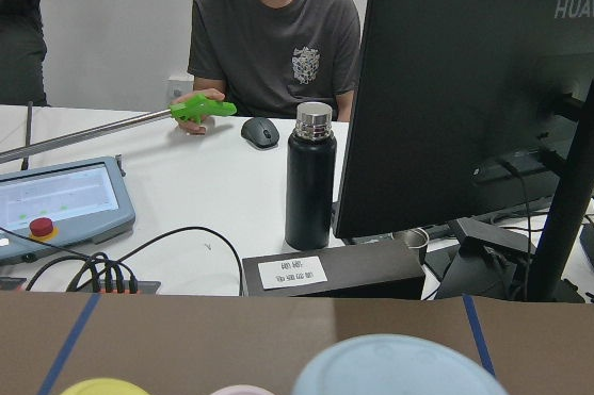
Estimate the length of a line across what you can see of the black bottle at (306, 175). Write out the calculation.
True size ≈ 6.6 cm
Endpoints: (287, 175), (333, 177)
Apparent size = √((333 - 287)² + (177 - 175)²) = 46 px
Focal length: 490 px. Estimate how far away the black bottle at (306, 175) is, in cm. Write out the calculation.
Distance from the camera = focal length × true size / apparent size = 490 × 6.6 / 46 = 70.3 cm
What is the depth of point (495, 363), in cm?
48.0
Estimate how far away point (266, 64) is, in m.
1.332
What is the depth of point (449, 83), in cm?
50.5
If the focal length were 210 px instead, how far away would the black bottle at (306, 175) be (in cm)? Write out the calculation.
Distance from the camera = focal length × true size / apparent size = 210 × 6.6 / 46 = 30.1 cm
